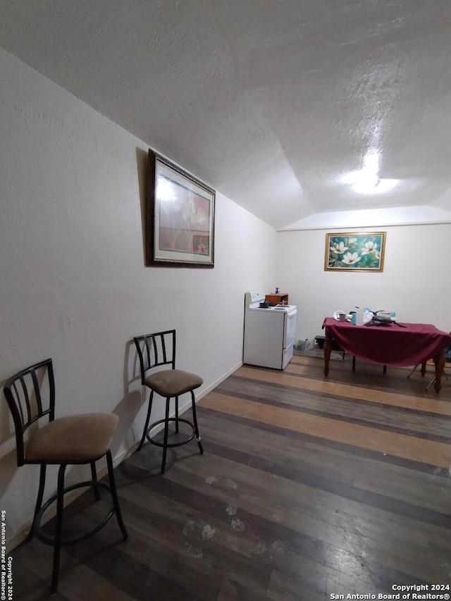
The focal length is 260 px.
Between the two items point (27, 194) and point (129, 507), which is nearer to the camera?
point (27, 194)

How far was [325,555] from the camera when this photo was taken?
4.14ft

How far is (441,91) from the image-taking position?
1.68m

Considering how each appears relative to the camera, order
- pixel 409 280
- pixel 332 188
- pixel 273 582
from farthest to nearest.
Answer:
pixel 409 280
pixel 332 188
pixel 273 582

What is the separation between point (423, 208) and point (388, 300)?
1592mm

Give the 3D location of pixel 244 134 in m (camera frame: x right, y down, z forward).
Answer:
(0.15, -1.37, 2.10)

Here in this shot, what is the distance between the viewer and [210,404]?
8.96 feet

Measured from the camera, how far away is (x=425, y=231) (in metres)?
4.20

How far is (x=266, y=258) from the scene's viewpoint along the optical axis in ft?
15.4

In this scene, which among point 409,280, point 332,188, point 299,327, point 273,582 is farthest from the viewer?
point 299,327

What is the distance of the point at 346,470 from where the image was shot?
6.02 ft

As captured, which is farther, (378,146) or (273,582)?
(378,146)

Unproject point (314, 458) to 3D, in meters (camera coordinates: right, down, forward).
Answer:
(0.68, 1.21, 1.95)

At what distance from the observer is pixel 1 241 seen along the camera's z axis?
1.16m

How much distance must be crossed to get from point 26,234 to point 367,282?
4.87 meters

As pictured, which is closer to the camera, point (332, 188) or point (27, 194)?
point (27, 194)

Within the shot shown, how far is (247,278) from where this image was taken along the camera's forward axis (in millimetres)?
3918

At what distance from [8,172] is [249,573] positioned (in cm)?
215

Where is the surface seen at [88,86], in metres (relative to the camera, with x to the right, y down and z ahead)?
(-0.74, -1.16, 1.38)

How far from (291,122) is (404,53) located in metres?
0.79

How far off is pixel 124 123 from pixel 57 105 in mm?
431

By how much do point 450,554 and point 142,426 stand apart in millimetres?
1980

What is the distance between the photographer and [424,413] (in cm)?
263
